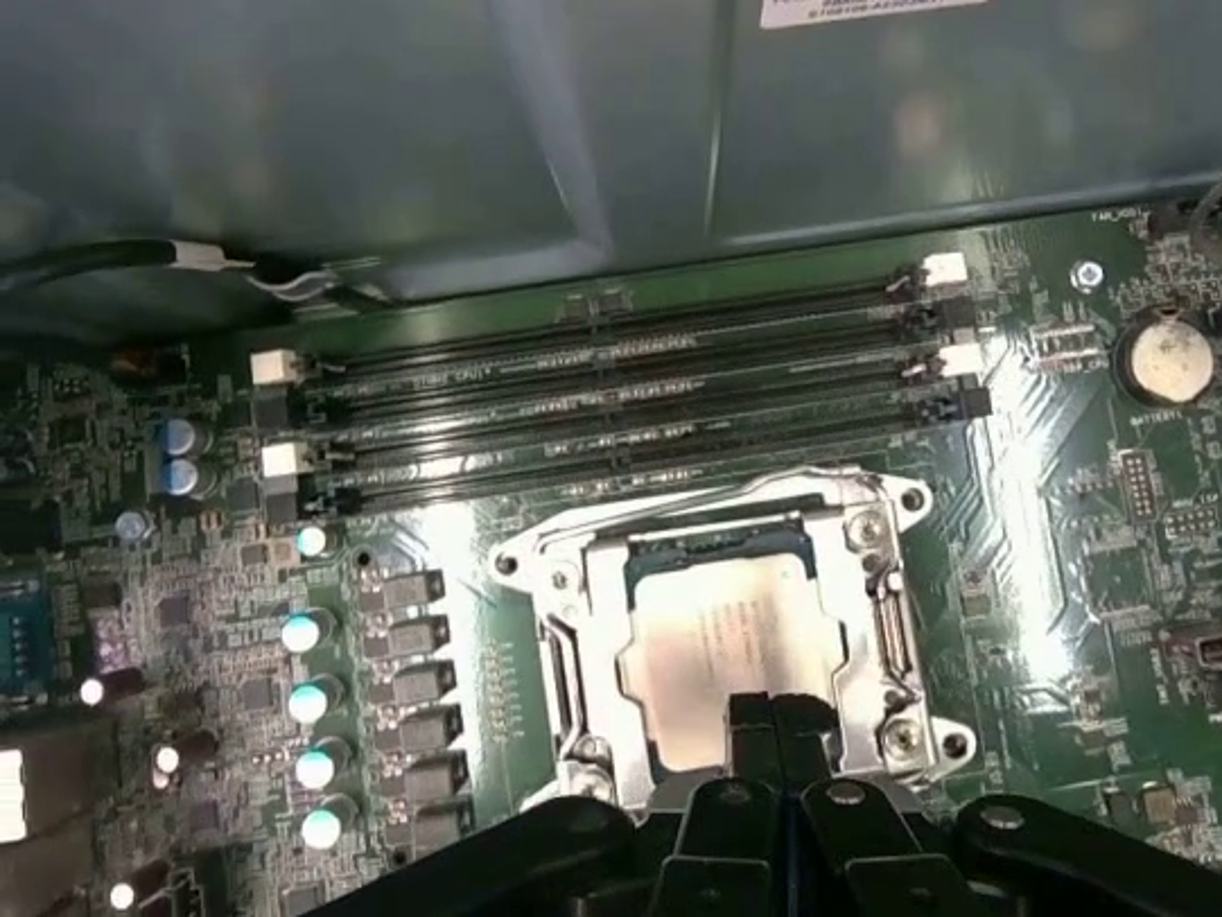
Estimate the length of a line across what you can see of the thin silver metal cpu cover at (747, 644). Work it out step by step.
Real size ≈ 8.3 cm
Endpoints: (544, 676), (913, 619)
Size in the image = √((913 − 544)² + (676 − 619)²) = 373 px
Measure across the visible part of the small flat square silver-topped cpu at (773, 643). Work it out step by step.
Real size ≈ 8.3 cm
Endpoints: (544, 681), (914, 621)
Size in the image = √((914 − 544)² + (681 − 621)²) = 375 px
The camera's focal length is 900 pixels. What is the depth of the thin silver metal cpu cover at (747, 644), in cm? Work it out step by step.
Distance = focal length × real size / size in the image = 900 × 8.3 / 373 = 20.0 cm
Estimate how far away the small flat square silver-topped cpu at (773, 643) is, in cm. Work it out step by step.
Distance = focal length × real size / size in the image = 900 × 8.3 / 375 = 19.9 cm
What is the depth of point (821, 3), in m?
0.110
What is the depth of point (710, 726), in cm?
19.4
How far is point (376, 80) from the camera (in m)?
0.113
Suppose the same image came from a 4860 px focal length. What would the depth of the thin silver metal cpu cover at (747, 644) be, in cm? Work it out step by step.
Distance = focal length × real size / size in the image = 4860 × 8.3 / 373 = 108.1 cm
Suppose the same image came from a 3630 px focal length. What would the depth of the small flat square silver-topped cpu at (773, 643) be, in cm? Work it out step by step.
Distance = focal length × real size / size in the image = 3630 × 8.3 / 375 = 80.3 cm
